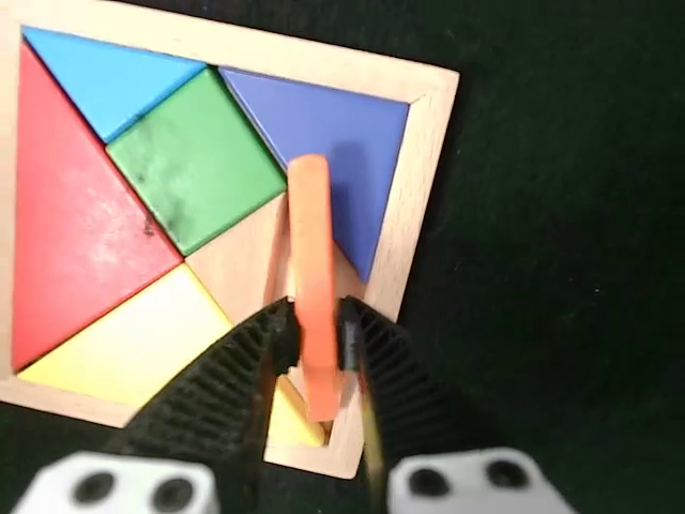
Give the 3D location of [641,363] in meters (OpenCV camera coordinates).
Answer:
(0.089, 0.033, 0.142)

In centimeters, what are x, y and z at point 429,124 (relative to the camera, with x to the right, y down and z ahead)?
(2.4, -3.2, 12.6)

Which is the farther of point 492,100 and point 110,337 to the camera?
point 110,337

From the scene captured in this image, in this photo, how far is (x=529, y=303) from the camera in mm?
140

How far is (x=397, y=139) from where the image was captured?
5.03 inches

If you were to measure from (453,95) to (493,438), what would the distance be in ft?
0.269

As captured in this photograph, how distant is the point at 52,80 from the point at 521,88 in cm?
12.4

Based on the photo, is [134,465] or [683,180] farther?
[683,180]

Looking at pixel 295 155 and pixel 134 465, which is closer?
pixel 134 465

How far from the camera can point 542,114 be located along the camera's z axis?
127 millimetres

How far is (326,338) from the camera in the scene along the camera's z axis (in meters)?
0.122

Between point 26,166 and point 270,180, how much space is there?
70 mm

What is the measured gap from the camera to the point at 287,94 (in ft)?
0.417

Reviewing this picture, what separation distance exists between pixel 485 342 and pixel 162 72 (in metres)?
0.117

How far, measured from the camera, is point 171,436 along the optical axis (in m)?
0.085

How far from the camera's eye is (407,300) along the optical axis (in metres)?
0.143

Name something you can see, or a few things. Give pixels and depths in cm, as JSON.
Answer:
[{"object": "green square", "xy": [198, 171], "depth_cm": 13.3}, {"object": "square wooden tray", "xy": [429, 171], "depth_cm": 12.9}, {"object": "light blue triangle", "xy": [108, 75], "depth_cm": 12.9}, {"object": "yellow triangle", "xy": [138, 337], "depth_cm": 14.9}, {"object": "red triangle", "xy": [75, 245], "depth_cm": 14.3}, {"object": "dark blue triangle", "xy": [331, 123], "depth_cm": 12.8}]

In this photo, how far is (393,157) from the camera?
0.424 feet
